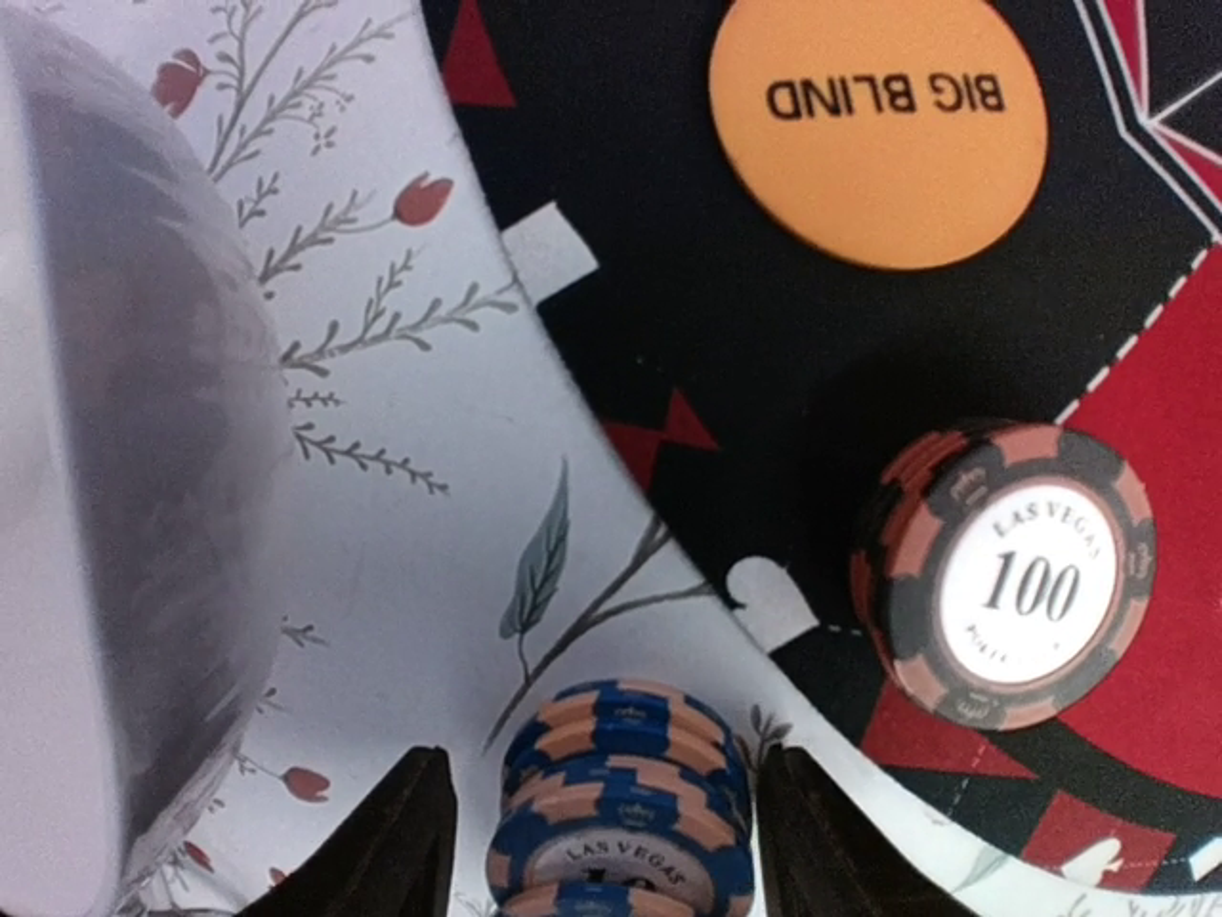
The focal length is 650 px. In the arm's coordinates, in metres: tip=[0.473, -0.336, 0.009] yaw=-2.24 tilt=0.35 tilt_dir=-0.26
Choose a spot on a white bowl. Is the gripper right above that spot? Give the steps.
White bowl: at (115, 480)
Where the gripper would land: (607, 779)
Offset right in the picture: about -0.025 m
Offset up in the picture: about 0.056 m
Picture right, in the arm's axes = (cos(yaw), sin(yaw)) = (cos(-2.24), sin(-2.24)) = (-0.620, -0.784)
Picture up, in the arm's axes = (-sin(yaw), cos(yaw)) = (0.784, -0.620)
Move = offset right * picture right + offset up * picture up = -0.025 * (-0.620, -0.784) + 0.056 * (0.784, -0.620) = (0.059, -0.015) m
New position = tip + move = (0.473, -0.336) + (0.059, -0.015) = (0.532, -0.351) m
Distance to move = sqrt(0.059^2 + (-0.015)^2) = 0.061 m
Lined up (within 0.02 m)? 0.061 >= 0.02, so no
